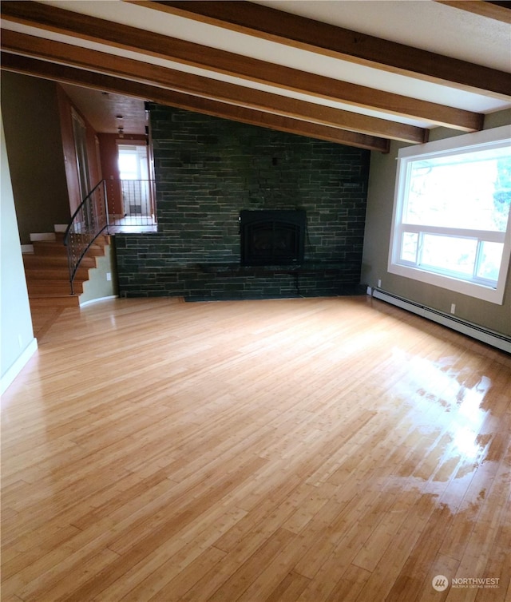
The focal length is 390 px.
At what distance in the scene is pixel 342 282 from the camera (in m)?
6.92

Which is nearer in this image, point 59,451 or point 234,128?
point 59,451

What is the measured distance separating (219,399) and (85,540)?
142 cm

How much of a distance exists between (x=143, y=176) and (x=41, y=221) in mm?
7097

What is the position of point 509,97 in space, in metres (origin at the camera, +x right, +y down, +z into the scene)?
(1.98, -1.59, 3.01)

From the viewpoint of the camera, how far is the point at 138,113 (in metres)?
8.39

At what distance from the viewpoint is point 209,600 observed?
4.97 ft

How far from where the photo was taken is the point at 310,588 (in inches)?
61.6

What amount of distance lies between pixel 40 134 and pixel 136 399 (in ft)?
17.6

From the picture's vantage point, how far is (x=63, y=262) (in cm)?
585

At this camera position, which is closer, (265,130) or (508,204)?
(508,204)

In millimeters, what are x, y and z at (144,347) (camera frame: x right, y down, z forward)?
(-1186, 501, 4145)

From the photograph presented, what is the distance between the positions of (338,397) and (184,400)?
4.04ft

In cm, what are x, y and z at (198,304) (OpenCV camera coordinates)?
(-88, 6, 593)

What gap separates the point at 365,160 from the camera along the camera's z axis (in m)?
6.41

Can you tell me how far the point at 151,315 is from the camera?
5.30 m

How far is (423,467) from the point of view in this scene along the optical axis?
229cm

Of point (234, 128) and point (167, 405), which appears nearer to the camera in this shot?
point (167, 405)

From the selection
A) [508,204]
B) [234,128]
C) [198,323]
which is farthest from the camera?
[234,128]

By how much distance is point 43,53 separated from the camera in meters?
3.76

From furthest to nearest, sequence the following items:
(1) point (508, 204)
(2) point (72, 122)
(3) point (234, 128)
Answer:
1. (2) point (72, 122)
2. (3) point (234, 128)
3. (1) point (508, 204)

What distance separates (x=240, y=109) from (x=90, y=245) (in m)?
2.95

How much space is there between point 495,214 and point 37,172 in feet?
21.9
